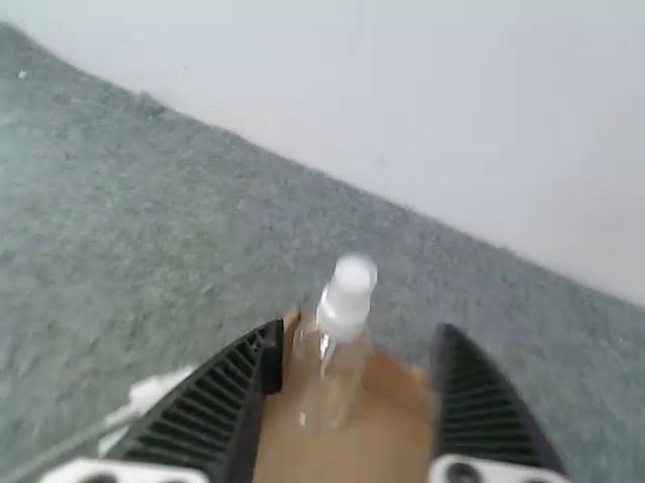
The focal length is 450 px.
When you look at this picture and think about how far things are from the camera, which would you say is nearer, point (578, 231) or point (574, 427)?
Point (574, 427) is closer to the camera.
When you look at this picture and think about how far things are from the camera, which would you say is nearer, point (402, 154) or point (432, 81)?
Point (432, 81) is closer to the camera.
When you look at this picture and think about how far things are from the camera, which would you say is nearer, point (213, 134) or point (441, 139)?
Point (441, 139) is closer to the camera.
Estimate how far from the lens point (250, 81) is. Give it in cm.
That's 52.3 cm.
What distance separates point (213, 134) from point (402, 154), in cm?
Around 22.9 cm, point to point.
How long would a straight line from point (578, 231) to point (574, 427) be, in cm?
approx 19.6 cm
